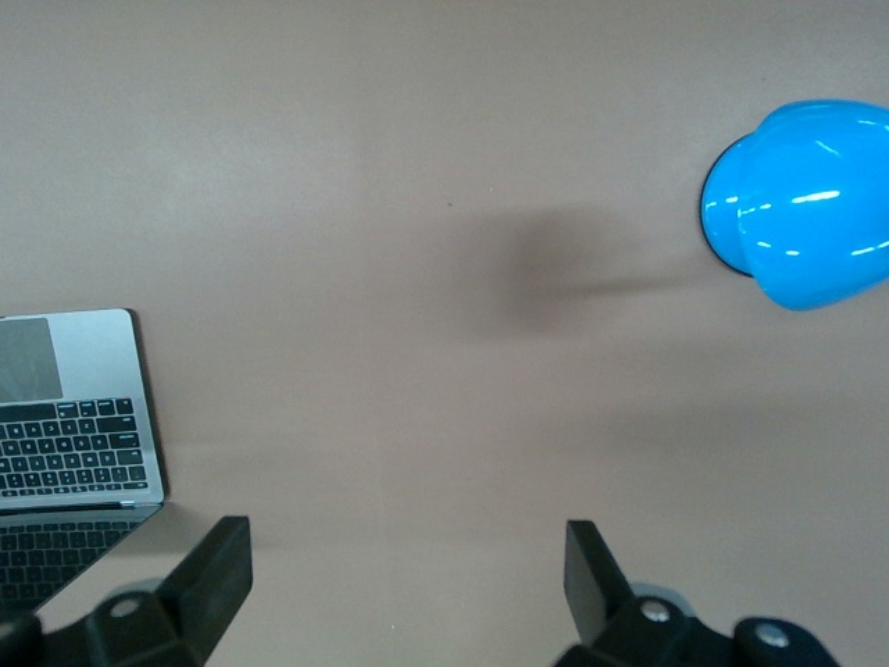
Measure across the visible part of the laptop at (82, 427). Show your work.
Real size ≈ 24.4 cm
Edge pixels: (82, 311), (82, 570)
Size in pixels = 570 - 311 = 259 px
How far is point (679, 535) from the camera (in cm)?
57.3
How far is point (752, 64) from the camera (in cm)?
49.0
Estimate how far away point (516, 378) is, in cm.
54.5
